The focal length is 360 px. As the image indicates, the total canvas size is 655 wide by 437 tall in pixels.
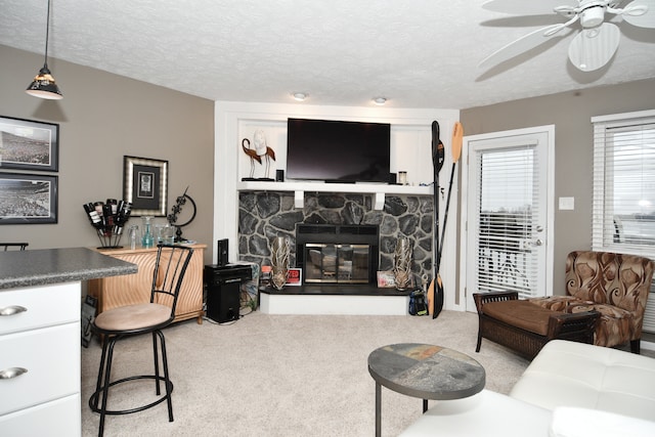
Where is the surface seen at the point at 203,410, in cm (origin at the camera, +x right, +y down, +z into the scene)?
(-71, 109, 206)

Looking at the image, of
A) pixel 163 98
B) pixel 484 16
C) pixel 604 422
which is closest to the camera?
pixel 604 422

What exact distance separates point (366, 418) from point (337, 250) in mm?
2583

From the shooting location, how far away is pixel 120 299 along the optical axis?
3035 millimetres

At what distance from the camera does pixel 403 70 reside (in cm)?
320

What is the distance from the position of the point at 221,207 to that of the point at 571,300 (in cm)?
360

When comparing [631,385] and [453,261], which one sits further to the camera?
[453,261]

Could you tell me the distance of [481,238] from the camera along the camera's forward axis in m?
4.21

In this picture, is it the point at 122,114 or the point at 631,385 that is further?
the point at 122,114

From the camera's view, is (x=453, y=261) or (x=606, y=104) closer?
(x=606, y=104)

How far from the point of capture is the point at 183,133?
3.95 m

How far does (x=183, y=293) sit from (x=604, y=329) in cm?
351

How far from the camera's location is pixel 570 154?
3623 millimetres

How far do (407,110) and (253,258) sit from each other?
8.49 feet

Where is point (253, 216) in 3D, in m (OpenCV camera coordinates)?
(-0.91, -0.02, 4.43)

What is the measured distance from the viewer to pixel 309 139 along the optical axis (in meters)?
4.22

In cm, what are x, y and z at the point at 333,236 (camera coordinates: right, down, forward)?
(7, 23, 443)

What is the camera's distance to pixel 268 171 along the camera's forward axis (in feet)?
14.5

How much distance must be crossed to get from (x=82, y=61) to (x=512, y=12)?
3.35 m

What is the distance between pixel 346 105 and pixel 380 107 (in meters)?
0.41

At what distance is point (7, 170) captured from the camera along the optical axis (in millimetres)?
2861

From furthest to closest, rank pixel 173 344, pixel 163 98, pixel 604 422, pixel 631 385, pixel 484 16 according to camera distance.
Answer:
pixel 163 98, pixel 173 344, pixel 484 16, pixel 631 385, pixel 604 422

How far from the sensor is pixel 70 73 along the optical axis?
10.4ft
